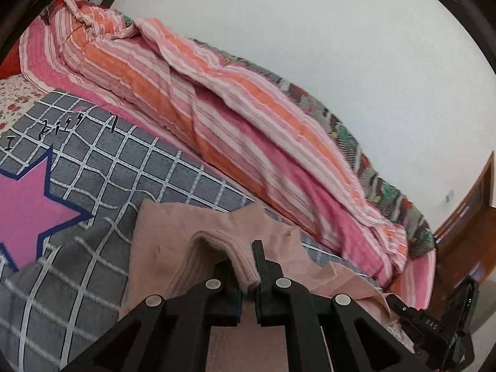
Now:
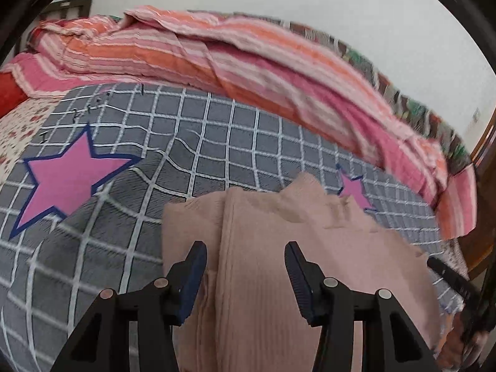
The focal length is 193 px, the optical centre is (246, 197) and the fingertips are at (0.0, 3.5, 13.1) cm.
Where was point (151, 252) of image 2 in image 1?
[89, 330]
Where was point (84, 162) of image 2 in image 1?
[37, 198]
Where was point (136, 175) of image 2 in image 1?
[81, 246]
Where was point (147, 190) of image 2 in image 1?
[90, 262]
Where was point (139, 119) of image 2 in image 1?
[101, 160]
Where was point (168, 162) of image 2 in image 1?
[115, 233]
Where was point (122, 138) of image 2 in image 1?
[78, 181]
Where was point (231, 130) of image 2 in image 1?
[190, 201]
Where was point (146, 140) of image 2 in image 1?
[101, 191]
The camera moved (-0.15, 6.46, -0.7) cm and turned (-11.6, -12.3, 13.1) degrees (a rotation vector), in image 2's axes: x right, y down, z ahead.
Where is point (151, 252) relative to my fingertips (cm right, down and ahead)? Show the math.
In image 1: (89, 330)
Lens distortion: too large to triangulate
Depth by eye ≈ 13.6 cm
Right of the camera ≈ -7.6 cm
Down from the camera ≈ 4.4 cm
Offset = (right, down, depth) - fingertips = (-7.6, 4.4, 13.6) - (0.0, 3.5, 13.1) = (-7.6, 0.9, 0.5) cm
Between the fingers? no
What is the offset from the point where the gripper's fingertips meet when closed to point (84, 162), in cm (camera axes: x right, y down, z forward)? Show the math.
In image 1: (37, 198)
Lens distortion: too large to triangulate
Depth by eye ≈ 16.5 cm
Right of the camera ≈ -19.1 cm
Down from the camera ≈ -4.2 cm
Offset = (right, down, depth) - fingertips = (-19.1, -4.2, 16.5) - (0.0, 3.5, 13.1) = (-19.1, -7.7, 3.4) cm
Between the fingers? no
